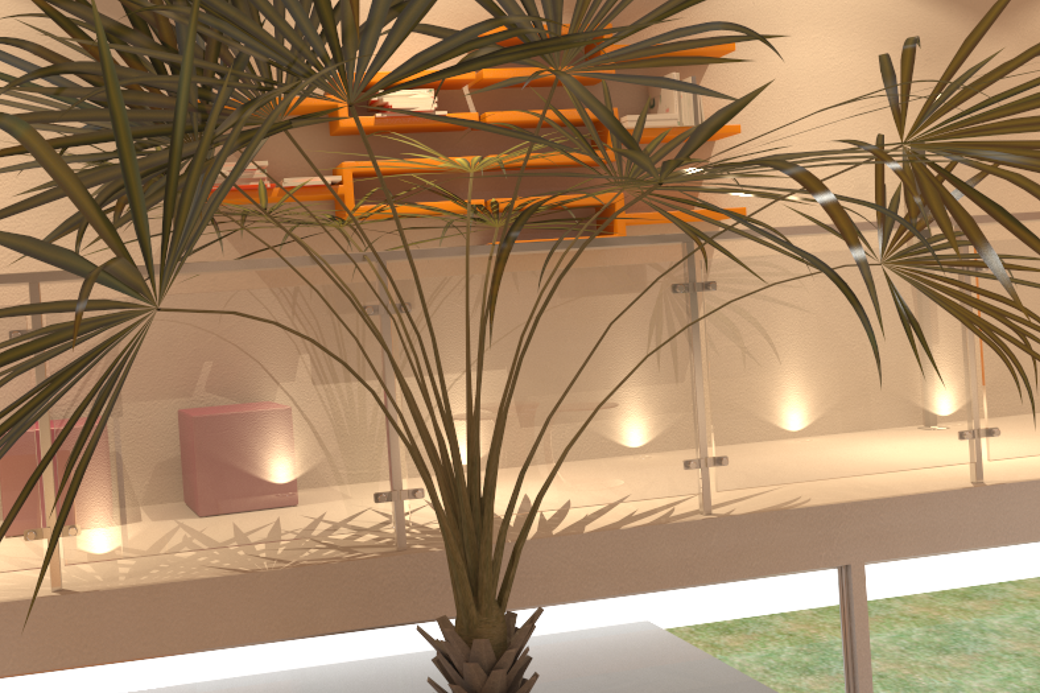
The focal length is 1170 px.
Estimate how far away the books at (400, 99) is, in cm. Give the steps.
Endpoints: (373, 99), (435, 99)
Actual size ≈ 25.5 cm
Size in the image = 435 − 373 = 62 px
Distance = focal length × actual size / size in the image = 1170 × 25.5 / 62 = 481.2 cm
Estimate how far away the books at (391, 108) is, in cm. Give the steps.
Endpoints: (375, 106), (436, 108)
Actual size ≈ 25.2 cm
Size in the image = √((436 − 375)² + (108 − 106)²) = 61 px
Distance = focal length × actual size / size in the image = 1170 × 25.2 / 61 = 483.3 cm
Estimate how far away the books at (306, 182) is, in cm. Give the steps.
Endpoints: (282, 182), (337, 180)
Actual size ≈ 22.2 cm
Size in the image = √((337 − 282)² + (182 − 180)²) = 55 px
Distance = focal length × actual size / size in the image = 1170 × 22.2 / 55 = 472.3 cm
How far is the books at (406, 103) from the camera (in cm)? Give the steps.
Endpoints: (368, 101), (436, 101)
Actual size ≈ 28.0 cm
Size in the image = 436 − 368 = 68 px
Distance = focal length × actual size / size in the image = 1170 × 28.0 / 68 = 481.8 cm
